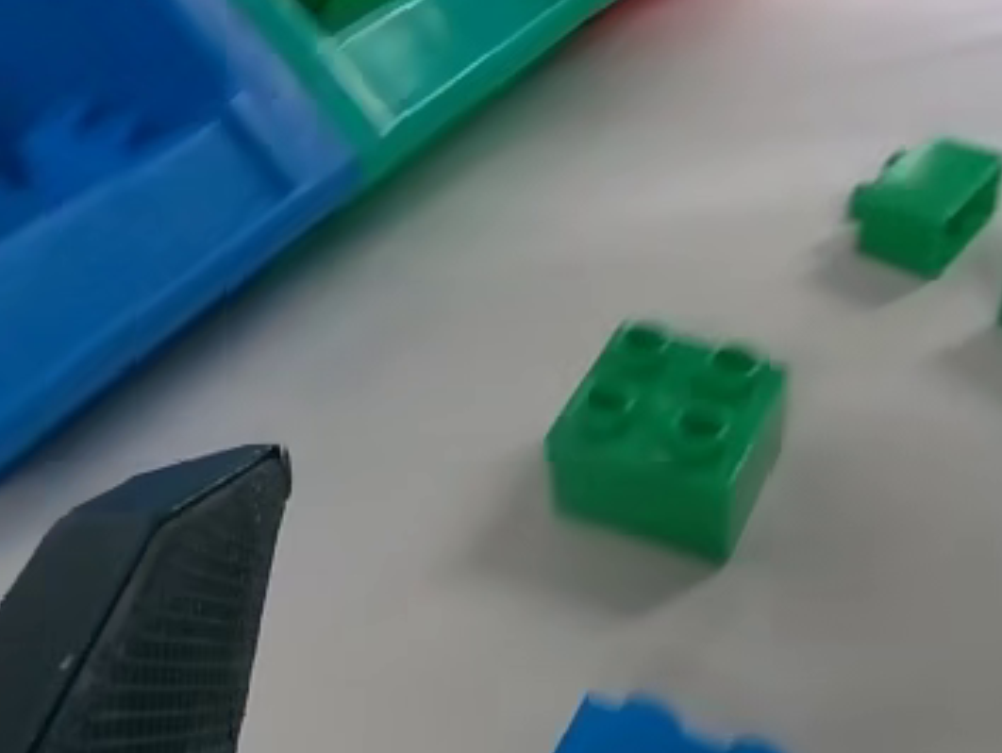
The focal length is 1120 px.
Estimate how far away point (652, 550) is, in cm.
18.6
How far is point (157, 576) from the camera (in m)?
0.073
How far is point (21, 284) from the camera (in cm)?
17.7
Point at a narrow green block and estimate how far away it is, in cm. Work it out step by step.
Position in the image: (932, 196)
Edge pixels: (877, 256), (973, 148)
Size in pixels = sqrt((973 - 877)^2 + (256 - 148)^2) = 144 px
True size: about 3.2 cm
Depth = focal length * true size / size in pixels = 1120 * 3.2 / 144 = 24.9 cm
